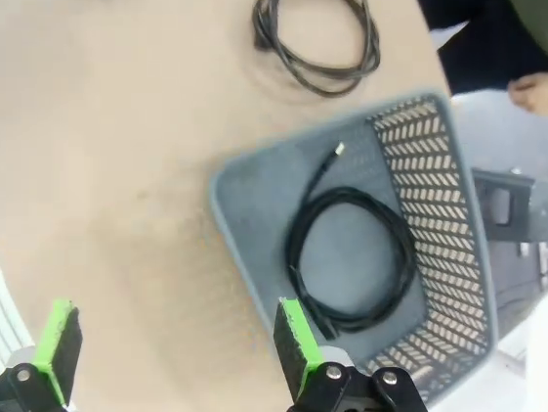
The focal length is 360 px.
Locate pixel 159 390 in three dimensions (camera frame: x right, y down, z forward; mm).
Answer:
(-147, 234, 396)

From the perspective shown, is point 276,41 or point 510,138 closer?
point 276,41

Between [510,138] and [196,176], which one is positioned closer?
[196,176]

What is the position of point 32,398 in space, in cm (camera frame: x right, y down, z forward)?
(-6.3, 4.9, 6.7)

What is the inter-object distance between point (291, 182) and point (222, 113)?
109 millimetres

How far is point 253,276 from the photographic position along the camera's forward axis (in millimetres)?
379

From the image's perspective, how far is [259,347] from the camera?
38.3 centimetres

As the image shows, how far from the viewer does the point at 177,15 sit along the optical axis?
38.8 centimetres

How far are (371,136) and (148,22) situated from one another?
0.307 meters

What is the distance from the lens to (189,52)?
1.269 ft

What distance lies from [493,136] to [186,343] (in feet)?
5.087

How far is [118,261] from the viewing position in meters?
0.391

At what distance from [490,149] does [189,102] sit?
4.809 feet

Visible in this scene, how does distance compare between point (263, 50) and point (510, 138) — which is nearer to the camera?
point (263, 50)

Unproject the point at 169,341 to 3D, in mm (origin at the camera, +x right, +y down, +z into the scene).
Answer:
(-127, 162, 398)

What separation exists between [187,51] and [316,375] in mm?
392

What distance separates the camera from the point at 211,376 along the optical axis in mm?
393

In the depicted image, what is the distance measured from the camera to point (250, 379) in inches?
15.19

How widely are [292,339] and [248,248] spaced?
27.1 centimetres

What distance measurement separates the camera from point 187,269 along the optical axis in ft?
1.293

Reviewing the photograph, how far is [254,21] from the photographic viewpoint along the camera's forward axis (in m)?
0.367
